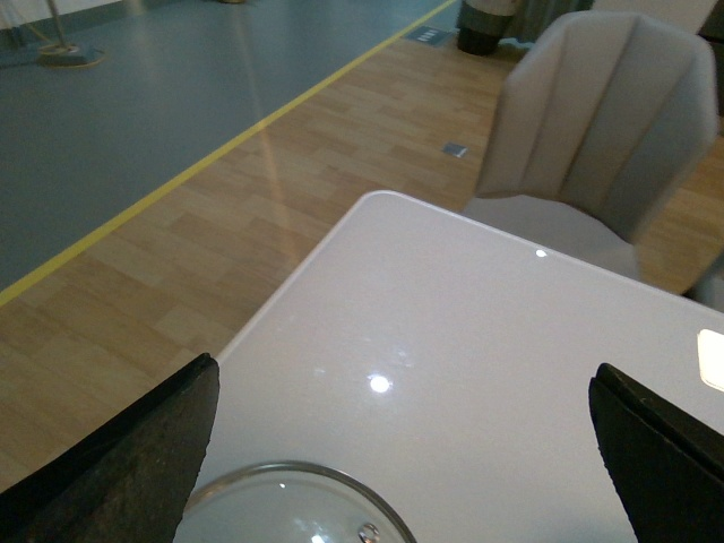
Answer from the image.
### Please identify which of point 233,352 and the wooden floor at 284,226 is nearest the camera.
Point 233,352

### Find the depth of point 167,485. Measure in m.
About 0.080 metres

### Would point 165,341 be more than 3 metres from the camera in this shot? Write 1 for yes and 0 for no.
0

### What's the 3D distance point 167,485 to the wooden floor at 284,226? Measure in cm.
About 177.5 centimetres

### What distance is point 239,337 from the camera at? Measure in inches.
About 19.7 inches

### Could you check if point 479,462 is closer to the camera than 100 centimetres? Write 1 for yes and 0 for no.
1

